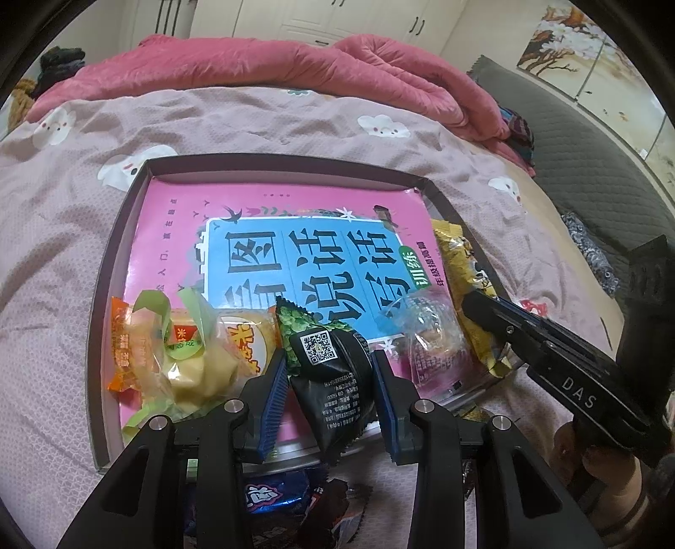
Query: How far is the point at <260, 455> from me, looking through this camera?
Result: Somewhere near 64 millimetres.
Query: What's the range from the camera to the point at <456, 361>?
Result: Around 145 millimetres.
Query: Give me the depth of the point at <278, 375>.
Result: The point at <278, 375> sits about 98 millimetres away.
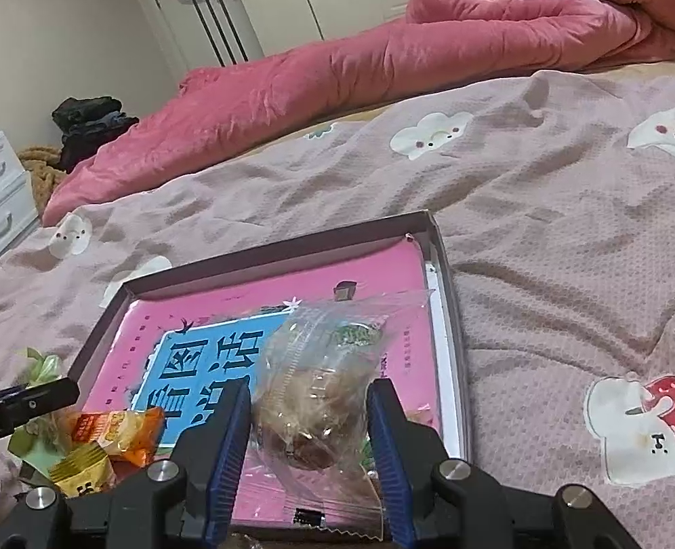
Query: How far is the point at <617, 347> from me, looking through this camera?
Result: Somewhere near 200 millimetres.
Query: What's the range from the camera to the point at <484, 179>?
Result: Around 341 millimetres.
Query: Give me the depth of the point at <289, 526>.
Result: The point at <289, 526> sits about 154 millimetres away.
